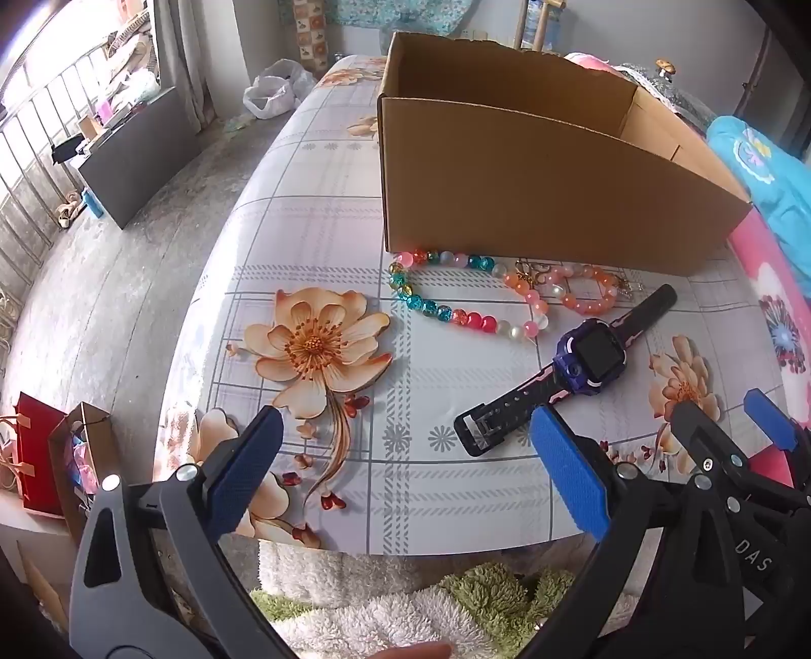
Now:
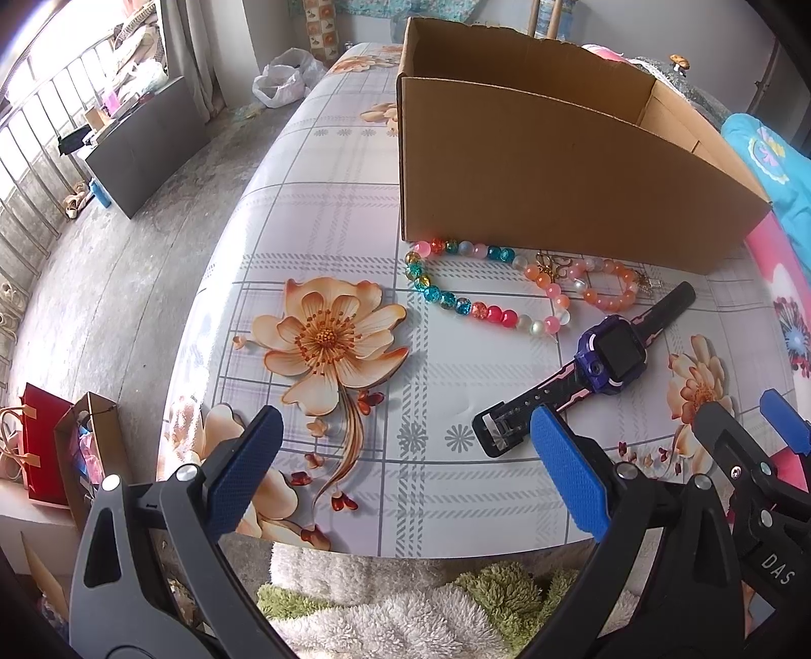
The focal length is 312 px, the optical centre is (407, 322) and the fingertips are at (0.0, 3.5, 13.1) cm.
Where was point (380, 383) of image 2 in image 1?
[365, 388]
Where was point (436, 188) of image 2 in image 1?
[415, 203]
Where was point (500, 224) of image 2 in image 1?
[480, 234]
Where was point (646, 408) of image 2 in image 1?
[627, 407]
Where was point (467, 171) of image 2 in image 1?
[443, 187]
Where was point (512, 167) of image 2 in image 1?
[486, 182]
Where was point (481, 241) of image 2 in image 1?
[462, 251]
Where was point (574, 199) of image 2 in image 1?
[548, 210]
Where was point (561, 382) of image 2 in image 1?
[540, 384]
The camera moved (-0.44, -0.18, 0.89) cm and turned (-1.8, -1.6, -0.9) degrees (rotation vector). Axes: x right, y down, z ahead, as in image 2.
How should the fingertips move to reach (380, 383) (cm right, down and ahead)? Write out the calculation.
In image 1: (365, 388)
Lens distortion: small
With the camera's turn undone = (365, 388) rotated by (1.8, 1.6, 0.9) degrees = (373, 377)
Shift in x = 373 − 380 = -7 px, too small to triangulate
Estimated depth ≈ 16.0 cm
Right of the camera = (x − centre x) × depth / focal length = (380 − 407) × 16.0 / 312 = -1.4 cm
Down from the camera = (y − centre y) × depth / focal length = (383 − 322) × 16.0 / 312 = 3.1 cm
From the fingertips = (right, down, depth) − fingertips = (-1.4, 3.1, 16.0) − (0.0, 3.5, 13.1) = (-1.4, -0.4, 2.9) cm
Between the fingers? no
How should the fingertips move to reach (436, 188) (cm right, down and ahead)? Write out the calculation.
In image 1: (415, 203)
Lens distortion: small
With the camera's turn undone = (415, 203) rotated by (1.8, 1.6, 0.9) degrees = (426, 192)
Shift in x = 426 − 436 = -10 px
Pixels from centre = 426 − 407 = 19 px
Depth = (focal length × move right − pixels from centre × move ahead) / shift = (312 × (-0.44) − 19 × 0.89) / (-10) = (-137.28 − 16.91) / (-10) = -154.19 / (-10) = 15.4 cm
Right of the camera ≈ 1.5 cm
Down from the camera ≈ -7.1 cm
From the fingertips = (right, down, depth) − fingertips = (1.5, -7.1, 15.4) − (0.0, 3.5, 13.1) = (1.5, -10.6, 2.3) cm
Between the fingers? no
